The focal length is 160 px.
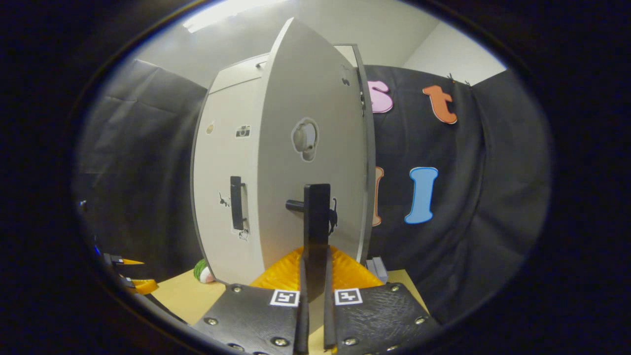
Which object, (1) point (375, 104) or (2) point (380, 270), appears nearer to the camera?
(2) point (380, 270)

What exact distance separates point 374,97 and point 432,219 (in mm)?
737

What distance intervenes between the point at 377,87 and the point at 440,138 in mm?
426

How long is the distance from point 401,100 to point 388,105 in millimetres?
81

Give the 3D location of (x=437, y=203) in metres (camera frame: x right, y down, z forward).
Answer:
(0.573, 0.119, 0.585)

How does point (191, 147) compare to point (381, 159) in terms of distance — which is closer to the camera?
point (381, 159)

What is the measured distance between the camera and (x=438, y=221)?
589 millimetres

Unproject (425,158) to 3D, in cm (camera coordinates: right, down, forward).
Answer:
(49.4, -12.0, 58.8)

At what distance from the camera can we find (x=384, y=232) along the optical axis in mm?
685

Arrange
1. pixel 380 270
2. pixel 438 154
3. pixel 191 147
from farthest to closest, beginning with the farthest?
pixel 191 147 → pixel 438 154 → pixel 380 270

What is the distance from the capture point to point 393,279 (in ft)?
2.08

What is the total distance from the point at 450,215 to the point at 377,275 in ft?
1.68

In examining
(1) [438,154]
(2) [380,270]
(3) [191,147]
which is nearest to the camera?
(2) [380,270]

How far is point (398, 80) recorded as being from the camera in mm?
591

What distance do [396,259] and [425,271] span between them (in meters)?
0.28

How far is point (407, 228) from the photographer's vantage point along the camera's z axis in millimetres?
649

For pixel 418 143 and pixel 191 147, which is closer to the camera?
pixel 418 143

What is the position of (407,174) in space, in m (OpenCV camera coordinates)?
(0.405, -0.036, 0.623)

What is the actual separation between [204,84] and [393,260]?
6.265 ft

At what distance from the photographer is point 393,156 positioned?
2.092ft

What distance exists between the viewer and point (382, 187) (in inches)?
26.15

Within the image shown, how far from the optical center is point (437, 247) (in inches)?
23.64

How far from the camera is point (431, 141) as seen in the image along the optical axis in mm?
570
